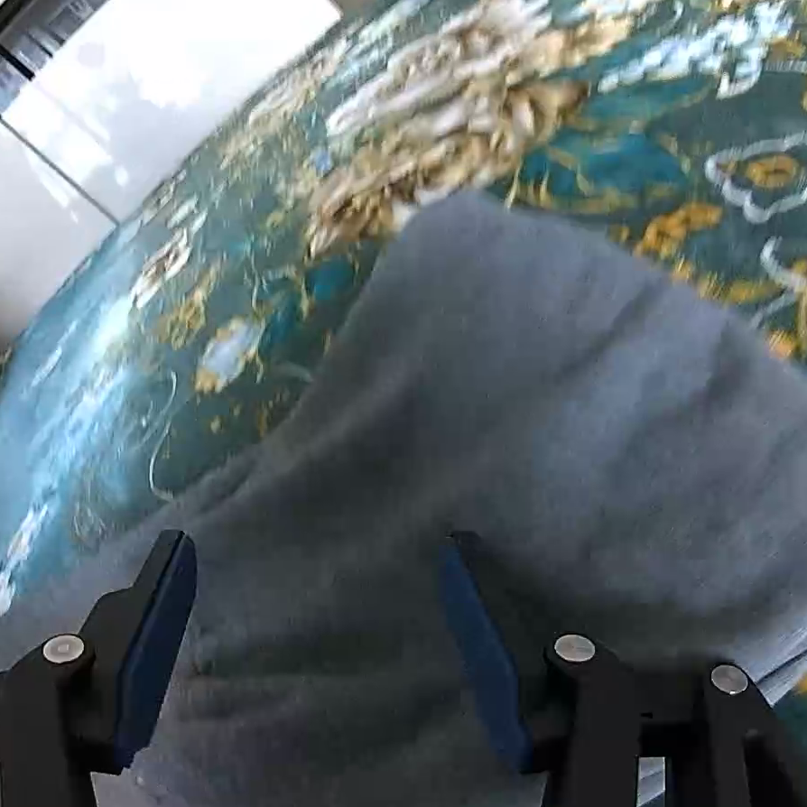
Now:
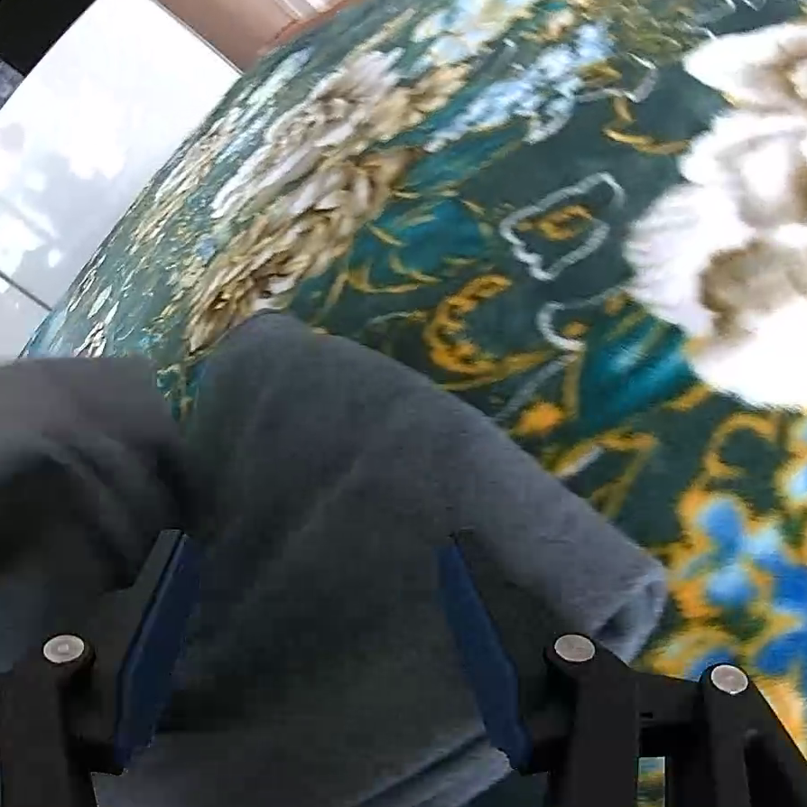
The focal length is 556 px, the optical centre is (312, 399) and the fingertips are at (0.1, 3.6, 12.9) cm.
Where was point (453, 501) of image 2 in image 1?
[724, 405]
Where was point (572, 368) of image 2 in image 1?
[801, 304]
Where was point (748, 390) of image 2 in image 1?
out of view
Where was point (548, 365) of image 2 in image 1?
[776, 297]
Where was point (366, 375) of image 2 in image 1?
[613, 264]
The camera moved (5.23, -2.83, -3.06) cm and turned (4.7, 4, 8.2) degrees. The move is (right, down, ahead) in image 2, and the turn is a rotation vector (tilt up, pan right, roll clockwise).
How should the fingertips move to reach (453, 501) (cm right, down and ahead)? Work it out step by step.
In image 1: (724, 405)
Lens distortion: too large to triangulate
Depth ≈ 13.2 cm
Right of the camera ≈ 3.5 cm
Down from the camera ≈ 2.5 cm
Offset = (right, down, depth) - fingertips = (3.5, 2.5, 13.2) - (0.1, 3.6, 12.9) = (3.4, -1.1, 0.3) cm
Between the fingers? maybe
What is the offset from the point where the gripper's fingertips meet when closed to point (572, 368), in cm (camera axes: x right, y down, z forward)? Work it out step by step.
In image 1: (801, 304)
Lens distortion: too large to triangulate
Depth ≈ 15.8 cm
Right of the camera ≈ 8.0 cm
Down from the camera ≈ -1.0 cm
Offset = (right, down, depth) - fingertips = (8.0, -1.0, 15.8) - (0.1, 3.6, 12.9) = (7.9, -4.6, 2.9) cm
Between the fingers? no
